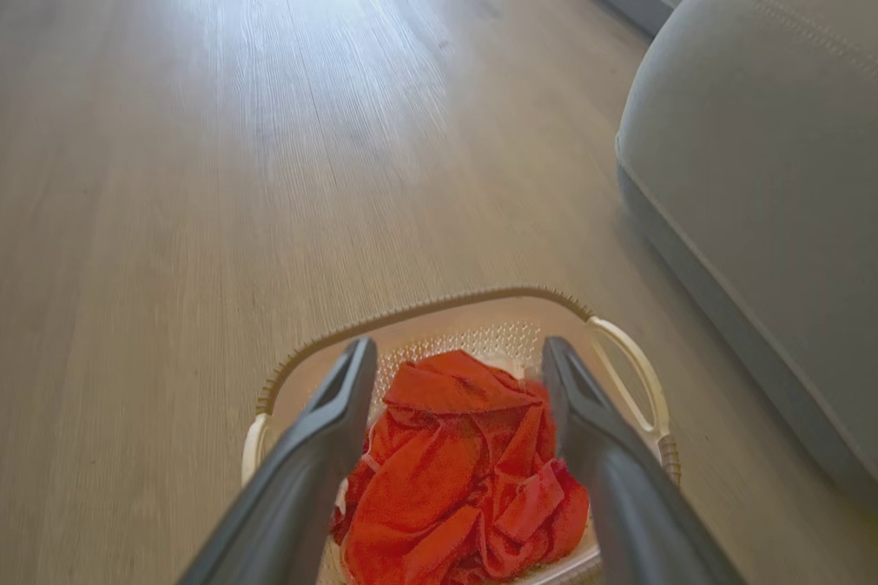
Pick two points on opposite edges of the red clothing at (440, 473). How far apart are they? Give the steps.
True size ≈ 18.6 cm
Opposite edges: (399, 369), (484, 582)
Size in pixels = sqrt((484 - 399)^2 + (582 - 369)^2) = 229 px
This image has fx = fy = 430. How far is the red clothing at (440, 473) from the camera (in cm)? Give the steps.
Distance from the camera = focal length * true size / size in pixels = 430 * 18.6 / 229 = 34.9 cm
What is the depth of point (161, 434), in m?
0.462
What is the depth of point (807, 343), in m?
0.376
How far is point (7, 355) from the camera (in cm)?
50.8
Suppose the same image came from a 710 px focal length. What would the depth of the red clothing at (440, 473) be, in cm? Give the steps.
Distance from the camera = focal length * true size / size in pixels = 710 * 18.6 / 229 = 57.7 cm
